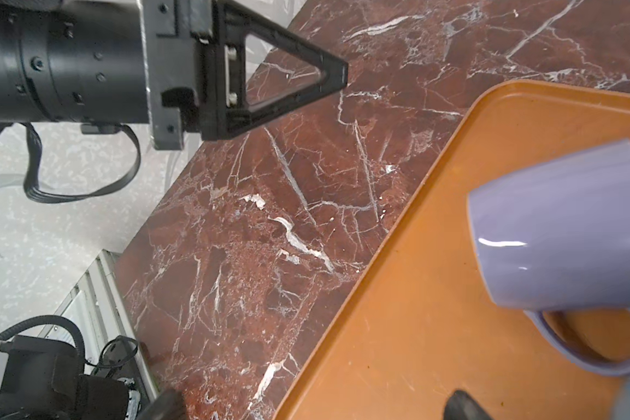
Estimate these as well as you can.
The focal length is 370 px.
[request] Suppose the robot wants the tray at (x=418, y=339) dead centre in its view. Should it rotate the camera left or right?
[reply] Right
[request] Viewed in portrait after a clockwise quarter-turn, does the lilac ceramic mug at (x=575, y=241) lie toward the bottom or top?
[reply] Bottom
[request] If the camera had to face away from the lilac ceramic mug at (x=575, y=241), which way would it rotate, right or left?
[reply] Left
